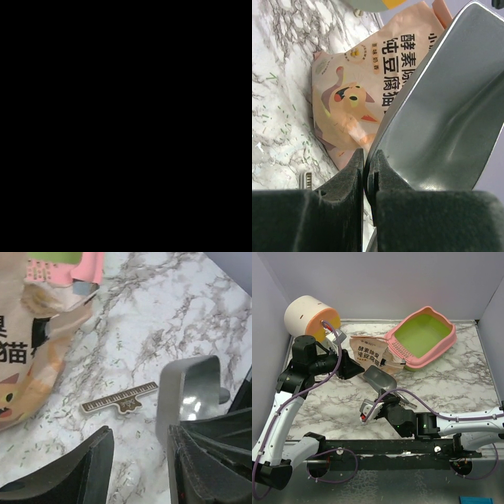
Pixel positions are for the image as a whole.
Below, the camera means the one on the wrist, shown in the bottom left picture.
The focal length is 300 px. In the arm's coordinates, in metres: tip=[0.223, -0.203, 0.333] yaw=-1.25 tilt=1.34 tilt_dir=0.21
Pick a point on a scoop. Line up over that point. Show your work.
Scoop: at (193, 394)
Where the gripper would land: (56, 497)
Error right in the image ≈ 0.079 m
Error up in the image ≈ 0.066 m
Image right, in the arm's axes = (cos(yaw), sin(yaw)) = (cos(-1.25), sin(-1.25)) = (0.315, -0.949)
Image up, in the arm's axes = (-sin(yaw), cos(yaw)) = (0.949, 0.315)
Move = error right * image right + error up * image up = 0.079 * (0.315, -0.949) + 0.066 * (0.949, 0.315) = (0.088, -0.054) m
Target = tip + move = (0.223, -0.203) + (0.088, -0.054) = (0.311, -0.257) m
Distance to move = sqrt(0.088^2 + (-0.054)^2) = 0.103 m
Lined up to begin with (within 0.02 m)? 0.103 >= 0.02, so no
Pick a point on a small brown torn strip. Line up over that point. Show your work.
Small brown torn strip: at (119, 398)
Where the gripper would land: (56, 497)
Error right in the image ≈ 0.082 m
Error up in the image ≈ 0.160 m
Image right, in the arm's axes = (cos(yaw), sin(yaw)) = (cos(-1.25), sin(-1.25)) = (0.315, -0.949)
Image up, in the arm's axes = (-sin(yaw), cos(yaw)) = (0.949, 0.315)
Move = error right * image right + error up * image up = 0.082 * (0.315, -0.949) + 0.160 * (0.949, 0.315) = (0.178, -0.027) m
Target = tip + move = (0.223, -0.203) + (0.178, -0.027) = (0.401, -0.230) m
Distance to move = sqrt(0.178^2 + (-0.027)^2) = 0.180 m
Lined up to begin with (within 0.02 m)? 0.180 >= 0.02, so no
